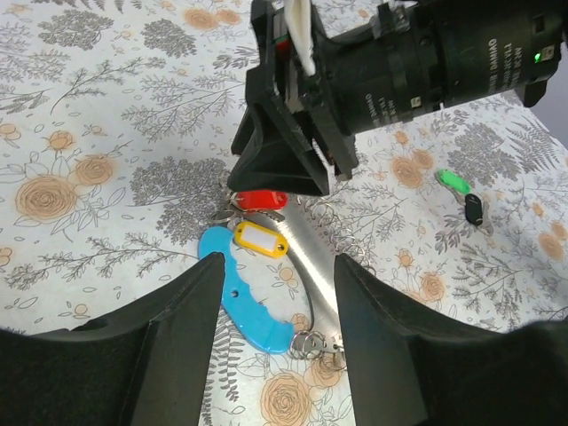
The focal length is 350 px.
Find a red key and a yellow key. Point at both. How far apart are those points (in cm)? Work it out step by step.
Red key: at (251, 200), depth ≈ 31.1 cm
Yellow key: at (253, 237), depth ≈ 29.9 cm
Difference in the image plane ≈ 3.3 cm
Depth difference = 31.1 − 29.9 = 1.2 cm
Total distance = √(difference in the image plane² + depth difference²) = √(3.3² + 1.2²) = 3.5 cm
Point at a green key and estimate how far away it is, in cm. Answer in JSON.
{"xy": [448, 177], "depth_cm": 42.7}
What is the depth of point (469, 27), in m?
0.15
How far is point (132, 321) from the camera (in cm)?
7.7
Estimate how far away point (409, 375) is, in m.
0.06
